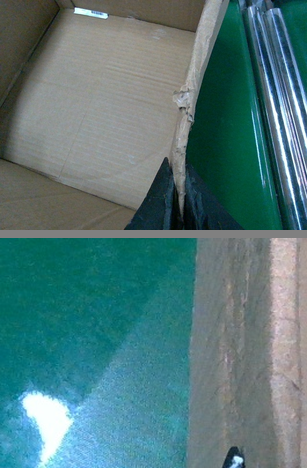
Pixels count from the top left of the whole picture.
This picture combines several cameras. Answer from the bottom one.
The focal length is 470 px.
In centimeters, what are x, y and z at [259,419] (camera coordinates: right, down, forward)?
(1.8, 1.1, 7.7)

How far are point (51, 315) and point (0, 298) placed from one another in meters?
0.036

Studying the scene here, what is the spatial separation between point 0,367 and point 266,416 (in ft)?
0.822

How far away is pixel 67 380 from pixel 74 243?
105 mm

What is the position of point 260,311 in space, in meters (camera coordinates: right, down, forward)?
(0.019, -0.007, 0.079)

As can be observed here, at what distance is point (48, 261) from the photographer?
1.091ft

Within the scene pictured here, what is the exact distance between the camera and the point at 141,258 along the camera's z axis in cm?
33.6

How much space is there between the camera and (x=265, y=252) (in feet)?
0.255

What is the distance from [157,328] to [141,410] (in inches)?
2.28

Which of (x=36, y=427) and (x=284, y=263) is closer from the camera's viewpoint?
(x=284, y=263)

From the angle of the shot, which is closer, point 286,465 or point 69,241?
point 286,465

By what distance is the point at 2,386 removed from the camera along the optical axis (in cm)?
29.3

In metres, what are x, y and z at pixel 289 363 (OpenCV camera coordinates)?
(0.021, 0.002, 0.069)

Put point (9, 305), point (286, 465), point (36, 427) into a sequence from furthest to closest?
point (9, 305) → point (36, 427) → point (286, 465)

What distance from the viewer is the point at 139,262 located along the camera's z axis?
0.334 meters

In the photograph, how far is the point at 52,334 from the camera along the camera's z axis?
1.013 feet

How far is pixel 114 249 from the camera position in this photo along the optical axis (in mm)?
338

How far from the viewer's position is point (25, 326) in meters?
0.311

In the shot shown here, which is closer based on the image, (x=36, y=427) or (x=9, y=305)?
(x=36, y=427)

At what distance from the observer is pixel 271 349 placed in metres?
0.072

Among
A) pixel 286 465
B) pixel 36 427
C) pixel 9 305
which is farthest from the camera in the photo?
pixel 9 305

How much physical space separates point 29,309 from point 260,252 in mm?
255

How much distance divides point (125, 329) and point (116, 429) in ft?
0.221
